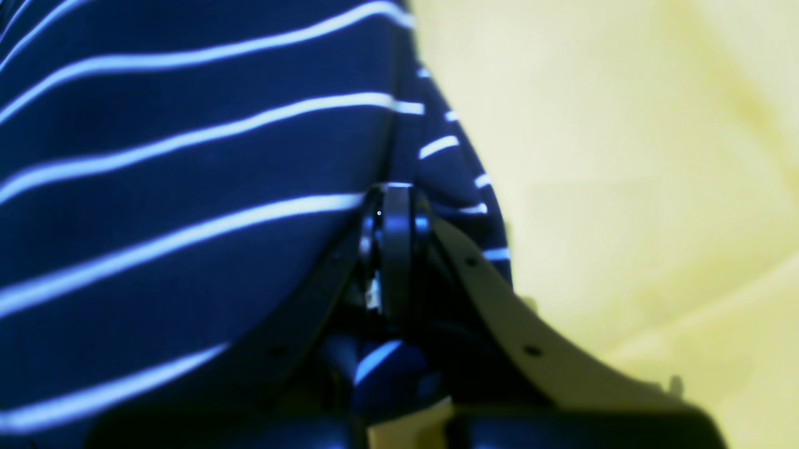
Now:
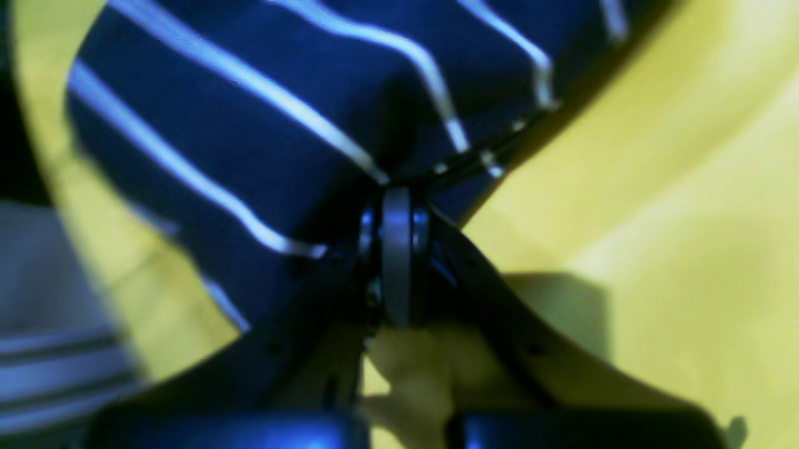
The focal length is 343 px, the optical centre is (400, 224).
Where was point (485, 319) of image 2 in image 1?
on the gripper
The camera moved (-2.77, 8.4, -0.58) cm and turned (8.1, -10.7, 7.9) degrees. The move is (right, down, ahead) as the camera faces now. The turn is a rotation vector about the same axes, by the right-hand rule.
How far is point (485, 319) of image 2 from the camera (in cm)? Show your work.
In image 1: it moves with the camera, so can't triangulate
Estimated depth ≈ 6.5 cm
